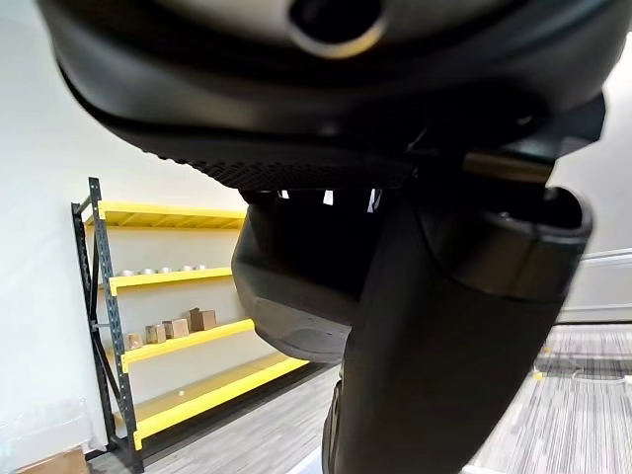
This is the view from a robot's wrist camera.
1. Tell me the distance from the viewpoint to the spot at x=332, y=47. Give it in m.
0.048 m
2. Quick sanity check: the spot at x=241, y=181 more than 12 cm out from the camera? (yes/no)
no
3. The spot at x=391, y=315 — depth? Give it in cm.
7.1 cm
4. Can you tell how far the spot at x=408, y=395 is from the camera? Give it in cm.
7.6 cm
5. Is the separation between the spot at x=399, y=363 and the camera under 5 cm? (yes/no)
no
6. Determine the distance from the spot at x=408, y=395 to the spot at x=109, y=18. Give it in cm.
9.3 cm
